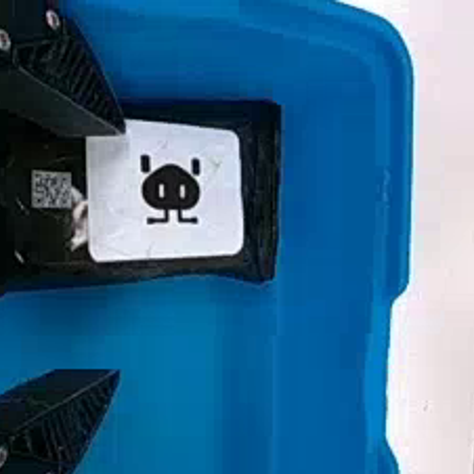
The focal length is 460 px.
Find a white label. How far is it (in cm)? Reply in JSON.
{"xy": [164, 168], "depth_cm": 18.6}
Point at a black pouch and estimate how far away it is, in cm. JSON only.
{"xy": [145, 204], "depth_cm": 18.2}
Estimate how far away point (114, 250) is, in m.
0.179
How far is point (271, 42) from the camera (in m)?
0.174
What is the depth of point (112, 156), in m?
0.174
